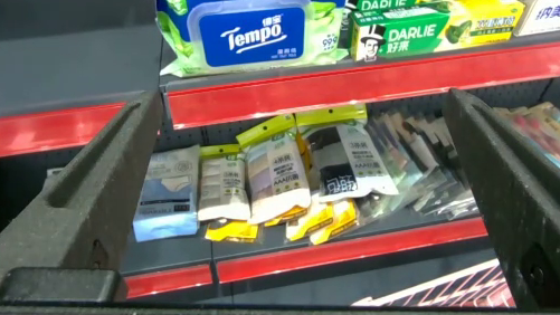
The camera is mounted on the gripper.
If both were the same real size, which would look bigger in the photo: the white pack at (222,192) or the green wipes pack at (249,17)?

The green wipes pack

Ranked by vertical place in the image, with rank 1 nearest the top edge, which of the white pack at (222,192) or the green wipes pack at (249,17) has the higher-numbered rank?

The white pack

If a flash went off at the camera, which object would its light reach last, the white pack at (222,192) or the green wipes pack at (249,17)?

The white pack

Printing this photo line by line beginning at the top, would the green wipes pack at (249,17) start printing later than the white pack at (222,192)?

No

